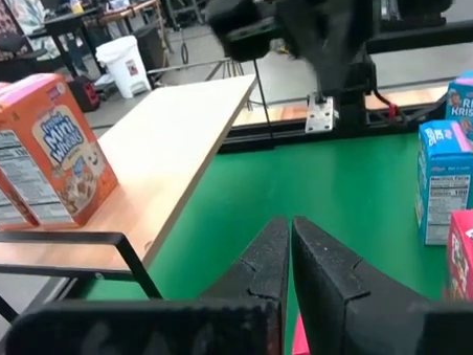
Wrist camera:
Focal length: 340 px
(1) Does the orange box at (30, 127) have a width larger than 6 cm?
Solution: Yes.
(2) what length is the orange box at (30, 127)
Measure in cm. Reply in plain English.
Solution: 12.3 cm, roughly.
